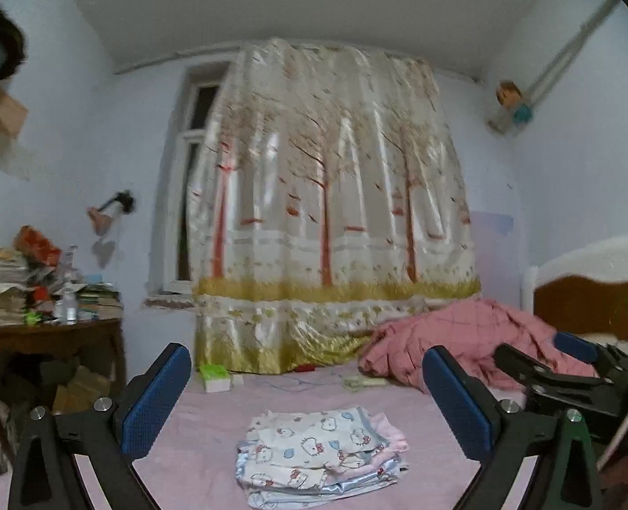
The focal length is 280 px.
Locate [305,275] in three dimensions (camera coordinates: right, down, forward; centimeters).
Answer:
(-4.0, 9.4, 125.6)

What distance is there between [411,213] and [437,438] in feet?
3.53

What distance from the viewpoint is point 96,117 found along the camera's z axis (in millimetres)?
1328

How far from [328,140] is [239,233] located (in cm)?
72.0

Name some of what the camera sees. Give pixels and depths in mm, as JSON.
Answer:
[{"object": "pants", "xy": [322, 457], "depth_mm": 351}]

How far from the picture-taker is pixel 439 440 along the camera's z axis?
0.52 metres

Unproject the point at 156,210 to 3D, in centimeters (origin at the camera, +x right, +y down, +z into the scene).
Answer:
(-86.2, -25.4, 132.0)

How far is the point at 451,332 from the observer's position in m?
0.94

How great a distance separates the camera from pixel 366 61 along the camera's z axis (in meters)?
1.42

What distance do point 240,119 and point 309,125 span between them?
38.7cm

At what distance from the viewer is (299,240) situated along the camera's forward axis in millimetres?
1277

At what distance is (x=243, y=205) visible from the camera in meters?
1.19

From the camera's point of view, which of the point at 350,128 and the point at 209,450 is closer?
the point at 209,450

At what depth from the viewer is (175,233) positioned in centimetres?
143.9

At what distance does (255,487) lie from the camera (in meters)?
0.32

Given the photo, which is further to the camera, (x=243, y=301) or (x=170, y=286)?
(x=170, y=286)

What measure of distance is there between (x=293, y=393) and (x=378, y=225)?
2.699 feet
